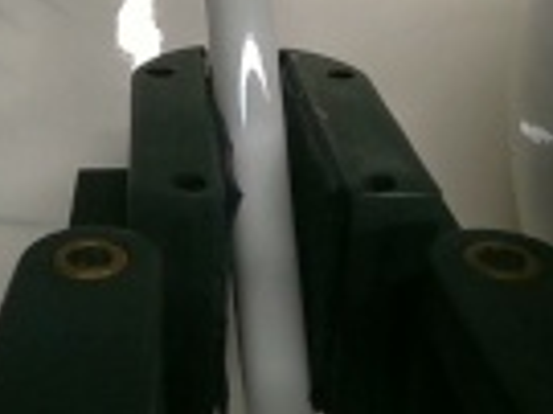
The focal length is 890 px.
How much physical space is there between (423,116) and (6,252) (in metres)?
0.062

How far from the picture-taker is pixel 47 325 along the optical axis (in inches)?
2.53

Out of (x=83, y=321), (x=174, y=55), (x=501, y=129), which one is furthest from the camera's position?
(x=501, y=129)

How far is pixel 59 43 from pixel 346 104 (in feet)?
0.127

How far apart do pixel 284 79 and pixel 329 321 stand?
29 millimetres

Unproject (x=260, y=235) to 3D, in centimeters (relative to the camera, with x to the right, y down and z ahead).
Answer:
(-0.2, 0.3, 9.2)

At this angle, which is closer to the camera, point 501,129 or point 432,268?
point 432,268

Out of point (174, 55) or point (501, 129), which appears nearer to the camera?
point (174, 55)

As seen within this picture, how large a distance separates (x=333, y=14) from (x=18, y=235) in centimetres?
5.6

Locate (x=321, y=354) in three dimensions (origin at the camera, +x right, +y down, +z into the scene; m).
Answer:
(0.004, 0.014, 0.087)

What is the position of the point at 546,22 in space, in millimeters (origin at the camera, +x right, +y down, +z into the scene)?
(27, -19, 93)

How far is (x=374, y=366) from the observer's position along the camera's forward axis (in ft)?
0.275

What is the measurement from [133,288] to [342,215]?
0.021m

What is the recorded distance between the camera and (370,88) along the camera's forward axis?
9.4cm

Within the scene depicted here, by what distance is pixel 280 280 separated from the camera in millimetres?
91

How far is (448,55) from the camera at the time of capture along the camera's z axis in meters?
0.133

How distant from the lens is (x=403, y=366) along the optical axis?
0.083 m

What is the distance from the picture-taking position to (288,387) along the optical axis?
90 millimetres

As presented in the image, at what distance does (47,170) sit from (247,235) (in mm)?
28

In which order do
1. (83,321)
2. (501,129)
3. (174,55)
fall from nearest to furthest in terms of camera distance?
(83,321) → (174,55) → (501,129)

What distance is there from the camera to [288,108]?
0.096 meters

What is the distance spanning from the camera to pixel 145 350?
0.062 metres
